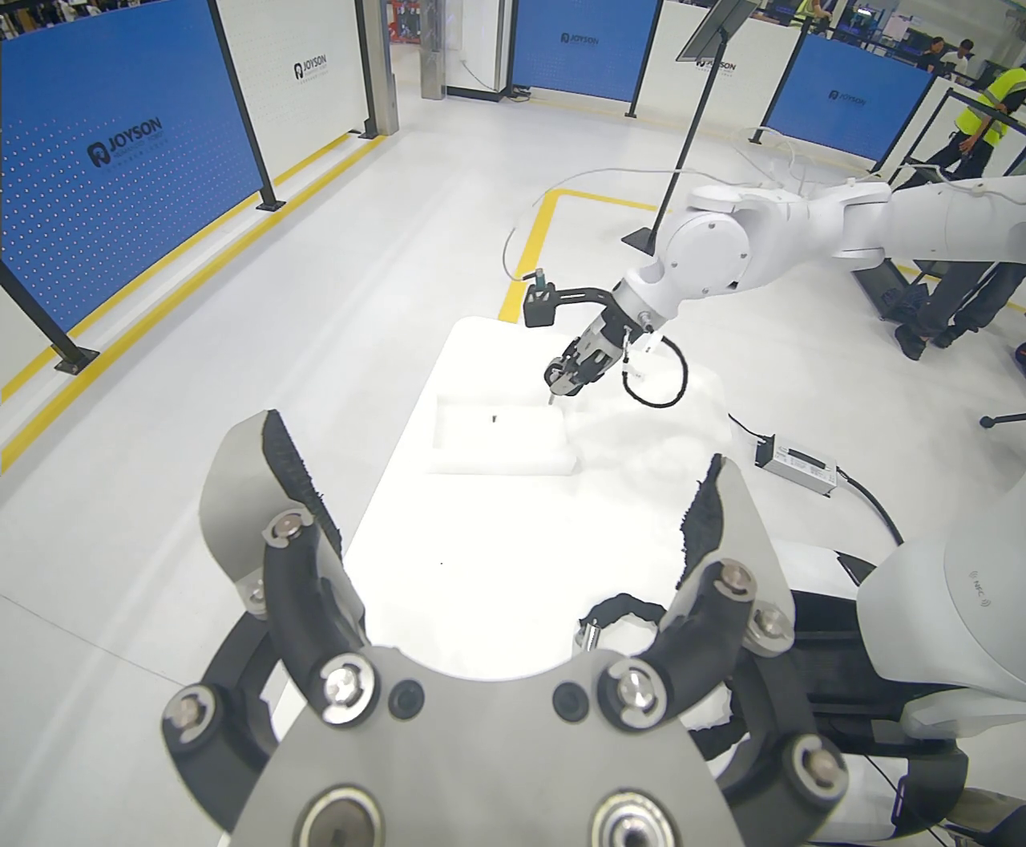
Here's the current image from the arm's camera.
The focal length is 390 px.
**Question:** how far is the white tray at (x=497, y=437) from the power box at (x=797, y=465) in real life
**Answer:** Around 134.9cm, point to point.

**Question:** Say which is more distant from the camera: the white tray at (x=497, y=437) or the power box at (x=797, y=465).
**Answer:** The power box is further away.

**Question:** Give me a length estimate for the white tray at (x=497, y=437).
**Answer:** That's around 24.6cm.

